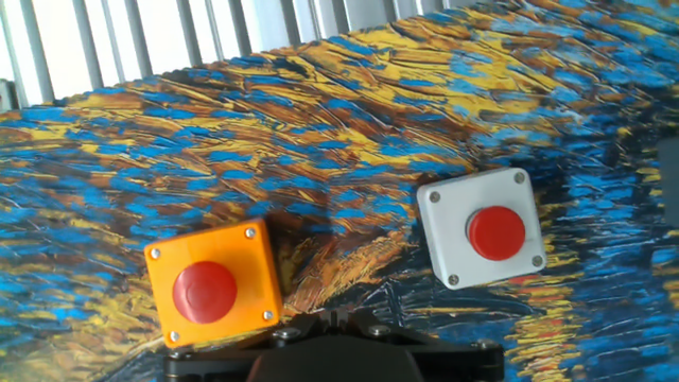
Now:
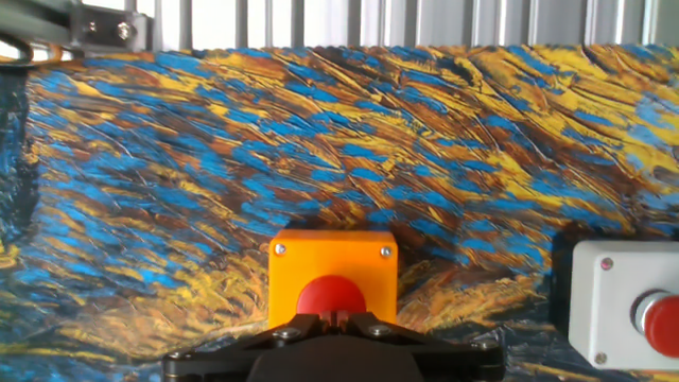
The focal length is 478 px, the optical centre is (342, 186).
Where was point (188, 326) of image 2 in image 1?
[106, 350]
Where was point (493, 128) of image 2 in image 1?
[336, 110]
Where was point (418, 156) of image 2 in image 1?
[278, 148]
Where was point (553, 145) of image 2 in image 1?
[389, 113]
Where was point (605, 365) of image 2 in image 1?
[459, 285]
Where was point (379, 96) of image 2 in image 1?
[230, 103]
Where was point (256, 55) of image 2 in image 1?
[112, 92]
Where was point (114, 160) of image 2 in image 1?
[5, 215]
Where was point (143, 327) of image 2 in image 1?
[65, 361]
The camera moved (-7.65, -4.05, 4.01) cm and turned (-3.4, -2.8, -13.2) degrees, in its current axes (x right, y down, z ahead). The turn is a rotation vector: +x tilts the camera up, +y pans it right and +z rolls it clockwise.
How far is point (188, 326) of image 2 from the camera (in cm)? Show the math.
Match in image 1: (106, 350)
Lens distortion: small
Without the rotation = (106, 350) rotated by (3.4, 2.8, 13.2) degrees = (111, 263)
Parallax in x = 111 - 188 = -77 px
Pixels from centre = 111 - 342 = -231 px
Depth = (focal length * move right - pixels from centre * move ahead) / parallax = (478 * (-7.65) - (-231) * 4.01) / (-77) = (-3656.7 - (-926.31)) / (-77) = -2730.39 / (-77) = 35.5 cm
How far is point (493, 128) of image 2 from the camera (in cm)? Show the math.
Match in image 1: (336, 110)
Lens distortion: small
Without the rotation = (336, 110) rotated by (3.4, 2.8, 13.2) degrees = (380, 84)
Parallax in x = 380 - 493 = -113 px
Pixels from centre = 380 - 342 = 38 px
Depth = (focal length * move right - pixels from centre * move ahead) / parallax = (478 * (-7.65) - 38 * 4.01) / (-113) = (-3656.7 - 152.38) / (-113) = -3809.08 / (-113) = 33.7 cm
